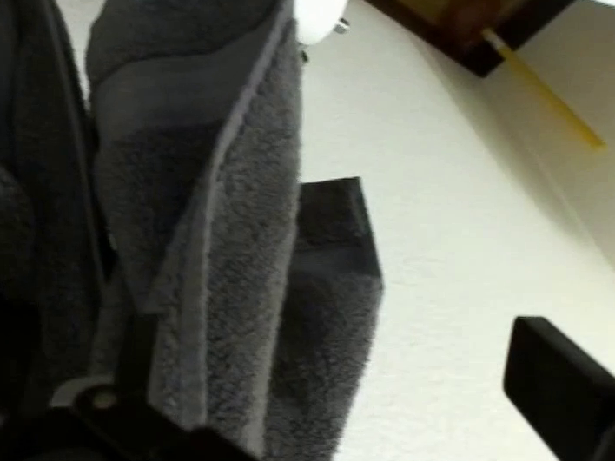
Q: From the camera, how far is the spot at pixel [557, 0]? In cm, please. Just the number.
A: 144.3
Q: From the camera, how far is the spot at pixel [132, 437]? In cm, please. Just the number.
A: 9.9
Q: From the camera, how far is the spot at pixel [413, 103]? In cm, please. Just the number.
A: 121.1
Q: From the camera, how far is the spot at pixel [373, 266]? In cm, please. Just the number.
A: 36.9
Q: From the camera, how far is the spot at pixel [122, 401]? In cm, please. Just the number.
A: 11.0
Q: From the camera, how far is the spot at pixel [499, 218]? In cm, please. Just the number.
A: 113.8
